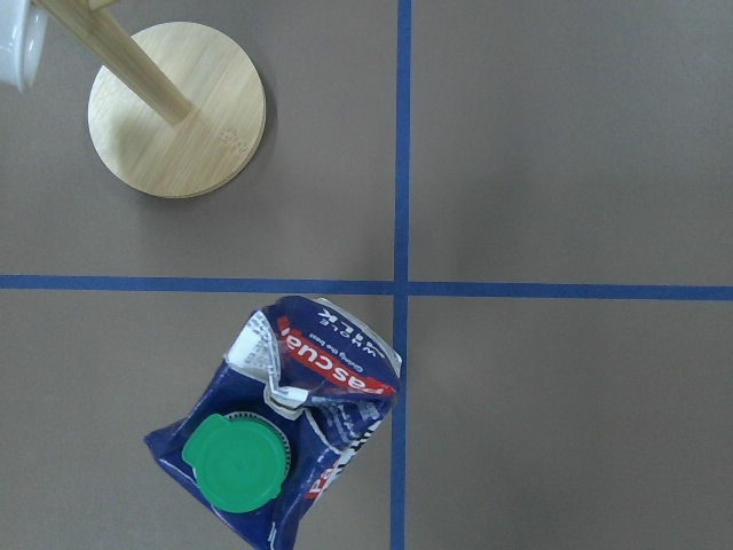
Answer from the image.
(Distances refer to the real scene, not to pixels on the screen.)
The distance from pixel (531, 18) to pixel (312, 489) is 35.4 cm.
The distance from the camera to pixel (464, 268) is 37.3 cm.
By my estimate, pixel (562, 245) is 37.2 cm from the camera.
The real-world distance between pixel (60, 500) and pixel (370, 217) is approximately 29.4 cm.
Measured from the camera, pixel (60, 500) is 37.1 cm away.
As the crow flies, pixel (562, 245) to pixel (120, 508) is 35.8 cm.
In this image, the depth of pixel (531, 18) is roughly 38.3 cm.
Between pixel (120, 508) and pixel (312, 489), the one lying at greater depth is pixel (120, 508).
